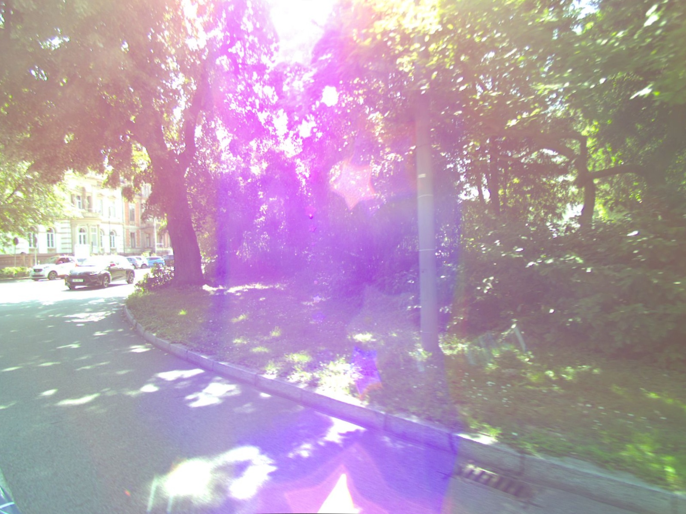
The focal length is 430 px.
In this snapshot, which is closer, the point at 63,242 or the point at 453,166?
the point at 453,166

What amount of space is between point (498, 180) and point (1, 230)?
32322 millimetres

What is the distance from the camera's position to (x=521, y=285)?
7.13m

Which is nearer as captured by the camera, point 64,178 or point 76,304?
point 76,304

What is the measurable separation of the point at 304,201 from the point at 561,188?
31.3 ft

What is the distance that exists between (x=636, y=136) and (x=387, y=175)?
18.5 feet

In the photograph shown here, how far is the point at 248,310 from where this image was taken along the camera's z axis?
9632 mm

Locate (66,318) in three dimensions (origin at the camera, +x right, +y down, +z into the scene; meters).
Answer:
(-7.08, 1.54, 10.42)

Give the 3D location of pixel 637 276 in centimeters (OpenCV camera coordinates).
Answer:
(319, 20, 494)

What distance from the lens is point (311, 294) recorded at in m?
11.9

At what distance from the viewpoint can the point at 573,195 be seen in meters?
16.5

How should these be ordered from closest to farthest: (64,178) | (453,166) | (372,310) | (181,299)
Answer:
1. (372,310)
2. (453,166)
3. (181,299)
4. (64,178)

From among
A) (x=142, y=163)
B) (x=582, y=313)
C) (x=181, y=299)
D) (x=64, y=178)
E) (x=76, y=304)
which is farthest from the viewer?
(x=64, y=178)

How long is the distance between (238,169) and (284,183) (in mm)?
10294

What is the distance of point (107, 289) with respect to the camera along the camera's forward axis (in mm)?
18975

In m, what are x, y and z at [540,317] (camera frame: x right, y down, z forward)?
(2.55, 0.76, 5.81)

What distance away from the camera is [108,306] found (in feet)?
42.6

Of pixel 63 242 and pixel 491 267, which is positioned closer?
pixel 491 267

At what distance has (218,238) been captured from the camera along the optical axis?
776 inches

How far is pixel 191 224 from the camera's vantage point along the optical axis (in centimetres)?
1391

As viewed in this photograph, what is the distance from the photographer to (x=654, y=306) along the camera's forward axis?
204 inches

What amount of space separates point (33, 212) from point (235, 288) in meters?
24.5

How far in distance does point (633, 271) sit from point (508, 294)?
153cm
